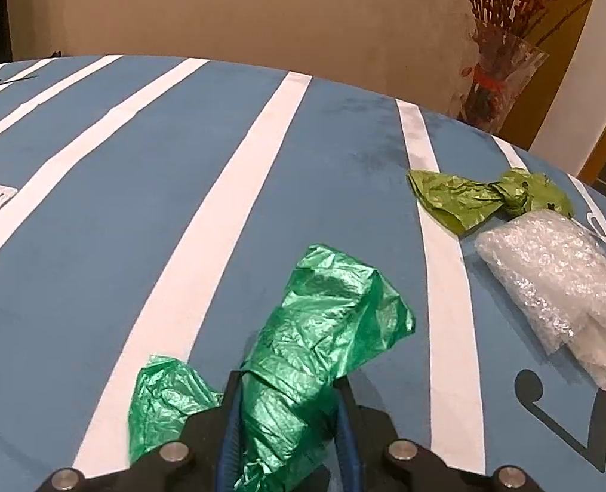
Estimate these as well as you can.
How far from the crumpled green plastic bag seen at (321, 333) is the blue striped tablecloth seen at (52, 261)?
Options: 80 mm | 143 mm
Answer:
143 mm
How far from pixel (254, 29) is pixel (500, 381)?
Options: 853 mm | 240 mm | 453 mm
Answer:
853 mm
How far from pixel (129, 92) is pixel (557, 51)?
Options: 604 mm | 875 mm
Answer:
875 mm
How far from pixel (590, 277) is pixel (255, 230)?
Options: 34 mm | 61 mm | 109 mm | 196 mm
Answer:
196 mm
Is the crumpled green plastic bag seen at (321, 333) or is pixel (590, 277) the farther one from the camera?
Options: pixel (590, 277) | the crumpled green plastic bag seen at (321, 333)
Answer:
pixel (590, 277)
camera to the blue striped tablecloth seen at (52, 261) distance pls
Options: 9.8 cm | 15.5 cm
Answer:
15.5 cm
